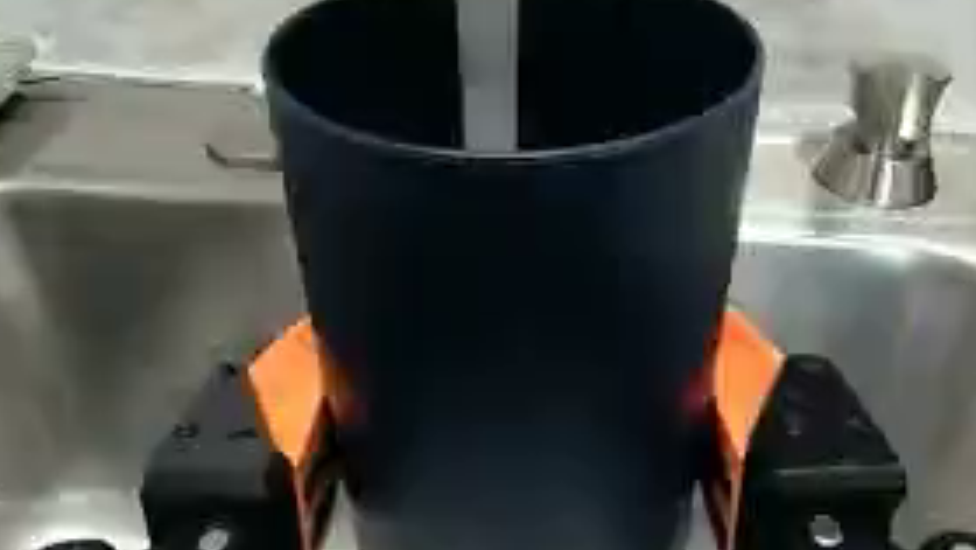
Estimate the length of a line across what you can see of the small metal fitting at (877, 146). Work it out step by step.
Real span ≈ 6.3 cm
Edge pixels: (870, 204), (888, 61)
Span in the image = sqrt((888 - 870)^2 + (204 - 61)^2) = 144 px
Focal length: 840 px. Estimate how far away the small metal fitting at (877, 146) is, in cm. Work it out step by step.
Depth = focal length * real span / span in the image = 840 * 6.3 / 144 = 36.8 cm
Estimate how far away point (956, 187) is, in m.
0.388
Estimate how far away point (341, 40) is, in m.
0.141
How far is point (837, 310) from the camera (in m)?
0.366
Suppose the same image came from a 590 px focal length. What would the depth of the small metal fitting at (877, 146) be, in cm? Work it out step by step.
Depth = focal length * real span / span in the image = 590 * 6.3 / 144 = 25.8 cm
